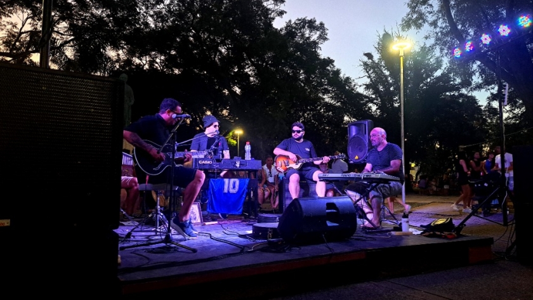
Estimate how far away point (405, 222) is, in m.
4.63
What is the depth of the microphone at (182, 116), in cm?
398.4
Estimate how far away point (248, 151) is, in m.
7.21
